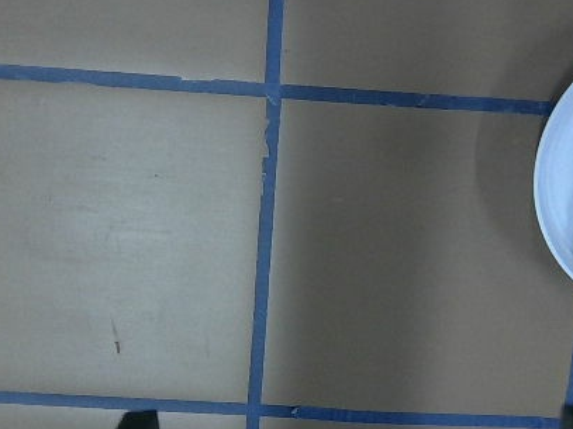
Q1. Need depth of pixel (92, 293) from the camera. No need to be exact. Answer in a sentence.
A1. The range from the camera to pixel (92, 293) is 0.48 meters.

Q2. I want to know how far pixel (93, 237) is from the camera. No need to be exact. Answer in a sentence.
A2. From the lens, pixel (93, 237) is about 0.47 meters away.

Q3. distance between pixel (41, 109) and pixel (92, 293)? No need to be exact. Answer in a sentence.
A3. The distance separating pixel (41, 109) and pixel (92, 293) is roughly 0.14 meters.

Q4. Estimate the distance from the camera to pixel (42, 9). No need to be exact. Answer in a sentence.
A4. In this image, the depth of pixel (42, 9) is roughly 0.43 meters.

Q5. Find the distance between pixel (14, 255) and the camera. No need to be exact. Answer in a sentence.
A5. The range from the camera to pixel (14, 255) is 0.47 meters.

Q6. For the log: distance between pixel (14, 255) and pixel (93, 237)? No need to be exact. Answer in a sentence.
A6. distance from pixel (14, 255) to pixel (93, 237) is roughly 0.06 meters

